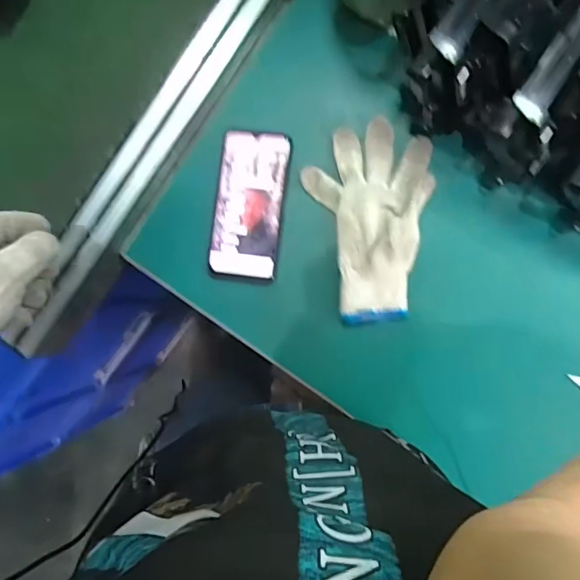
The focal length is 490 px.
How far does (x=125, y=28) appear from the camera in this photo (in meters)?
0.622

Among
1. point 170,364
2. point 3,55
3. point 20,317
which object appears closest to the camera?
point 20,317

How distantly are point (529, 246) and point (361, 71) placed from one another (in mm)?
267

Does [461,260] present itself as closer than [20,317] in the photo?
No

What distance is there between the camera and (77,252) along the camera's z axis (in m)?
0.528

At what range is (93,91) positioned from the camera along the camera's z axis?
0.642 m

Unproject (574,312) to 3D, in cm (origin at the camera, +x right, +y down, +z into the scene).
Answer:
(31.5, 2.4, 54.2)

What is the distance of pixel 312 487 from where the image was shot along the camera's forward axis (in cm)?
28.3

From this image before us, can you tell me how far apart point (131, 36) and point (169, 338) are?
0.931m

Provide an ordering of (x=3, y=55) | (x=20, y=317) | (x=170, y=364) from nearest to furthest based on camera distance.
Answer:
1. (x=20, y=317)
2. (x=3, y=55)
3. (x=170, y=364)

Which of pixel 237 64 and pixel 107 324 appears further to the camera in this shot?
pixel 107 324

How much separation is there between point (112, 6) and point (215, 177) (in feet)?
0.870

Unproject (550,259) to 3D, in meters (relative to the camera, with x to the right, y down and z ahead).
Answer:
(0.286, -0.033, 0.537)

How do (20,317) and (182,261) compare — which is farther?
(182,261)

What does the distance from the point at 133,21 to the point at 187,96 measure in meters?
0.182

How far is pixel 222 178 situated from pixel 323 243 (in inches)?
5.24

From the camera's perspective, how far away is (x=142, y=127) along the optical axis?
52.6cm

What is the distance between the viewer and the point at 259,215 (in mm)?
540

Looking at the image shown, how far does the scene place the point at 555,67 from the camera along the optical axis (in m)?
0.376

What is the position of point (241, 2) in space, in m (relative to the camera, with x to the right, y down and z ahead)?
(-0.052, -0.306, 0.522)

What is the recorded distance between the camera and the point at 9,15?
1.795 feet

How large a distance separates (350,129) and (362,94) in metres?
0.041

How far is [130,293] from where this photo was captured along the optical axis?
0.946 metres
